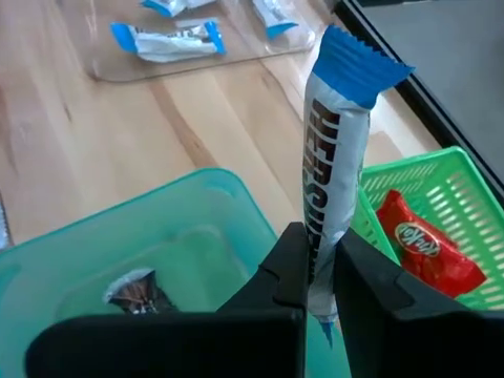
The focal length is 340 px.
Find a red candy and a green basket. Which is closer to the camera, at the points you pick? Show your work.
Red candy: pixel (433, 260), depth ≈ 23.2 cm
Green basket: pixel (438, 180), depth ≈ 28.9 cm
Compare the depths: 23.2 < 28.9
Closer to the camera: red candy
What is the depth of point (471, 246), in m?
0.28
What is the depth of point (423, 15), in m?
2.03
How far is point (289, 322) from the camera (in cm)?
3.5
